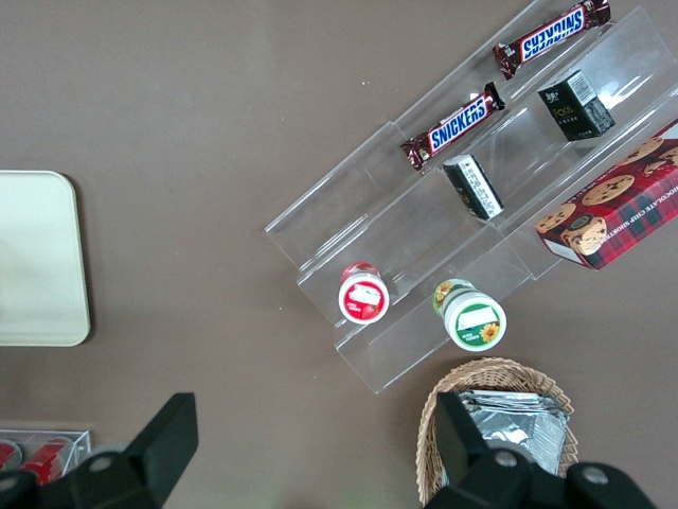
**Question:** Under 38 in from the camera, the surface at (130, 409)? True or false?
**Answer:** True.

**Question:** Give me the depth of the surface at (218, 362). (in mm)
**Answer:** Depth: 622 mm.

